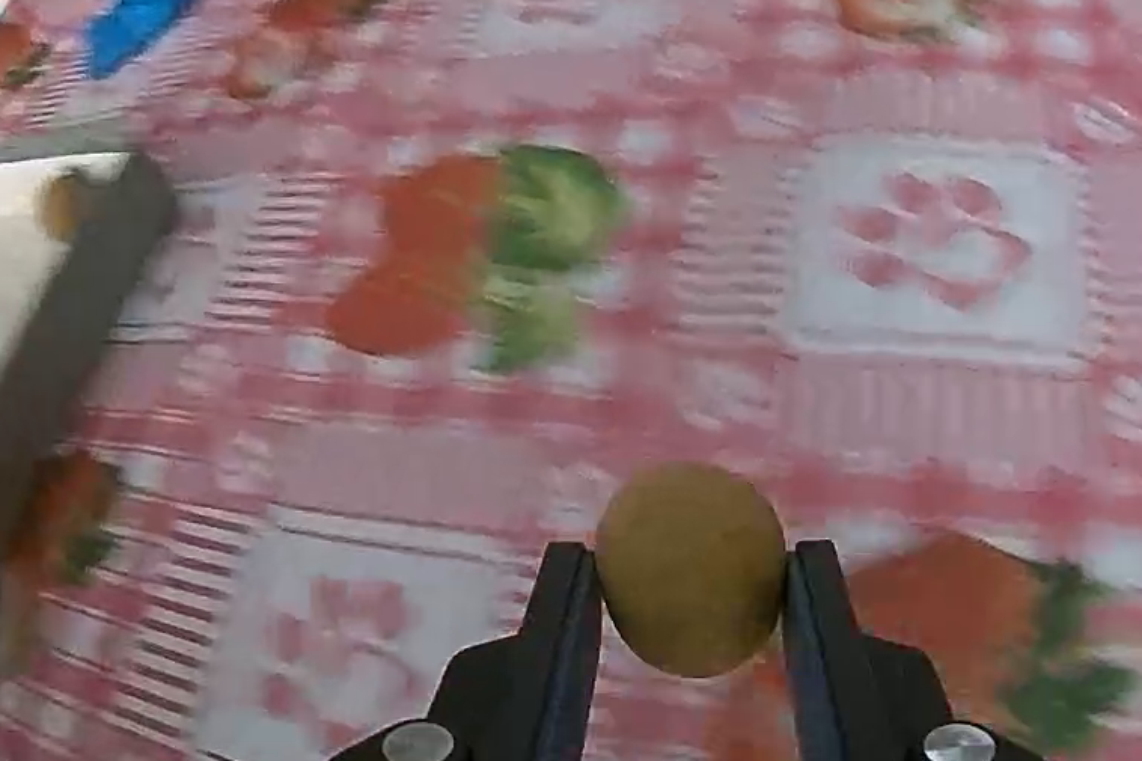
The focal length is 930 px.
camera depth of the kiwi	0.106 m.
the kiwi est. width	0.023 m.
